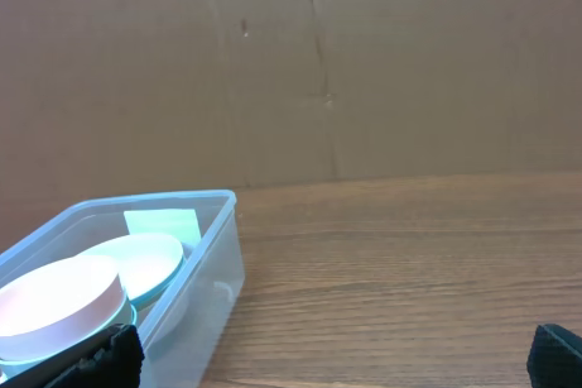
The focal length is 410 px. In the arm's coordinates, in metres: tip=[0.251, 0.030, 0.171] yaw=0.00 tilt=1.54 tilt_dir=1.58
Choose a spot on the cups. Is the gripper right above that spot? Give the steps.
Cups: pixel (49, 311)
Spot straight below the gripper: below the picture
Error right in the picture ≈ -0.166 m
Error up in the picture ≈ 0.103 m
Picture right, in the arm's axes = (cos(yaw), sin(yaw)) = (cos(0.00), sin(0.00)) = (1.000, 0.000)
Picture up, in the arm's axes = (-sin(yaw), cos(yaw)) = (0.000, 1.000)
Move = error right · picture right + error up · picture up = -0.166 · (1.000, 0.000) + 0.103 · (0.000, 1.000) = (-0.166, 0.103) m
New position = tip + move = (0.251, 0.030) + (-0.166, 0.103) = (0.085, 0.133) m
Distance to move = √((-0.166)² + 0.103²) = 0.195 m
Lined up (within 0.02 m)? 0.195 ≥ 0.02, so no
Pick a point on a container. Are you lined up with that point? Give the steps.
Container: pixel (212, 269)
Spot straight below the gripper: below the picture
Error right in the picture ≈ -0.117 m
Error up in the picture ≈ 0.212 m
Picture right, in the arm's axes = (cos(yaw), sin(yaw)) = (cos(0.00), sin(0.00)) = (1.000, 0.000)
Picture up, in the arm's axes = (-sin(yaw), cos(yaw)) = (0.000, 1.000)
Move = error right · picture right + error up · picture up = -0.117 · (1.000, 0.000) + 0.212 · (0.000, 1.000) = (-0.117, 0.212) m
New position = tip + move = (0.251, 0.030) + (-0.117, 0.212) = (0.134, 0.242) m
Distance to move = √((-0.117)² + 0.212²) = 0.242 m
Lined up (within 0.02 m)? 0.242 ≥ 0.02, so no
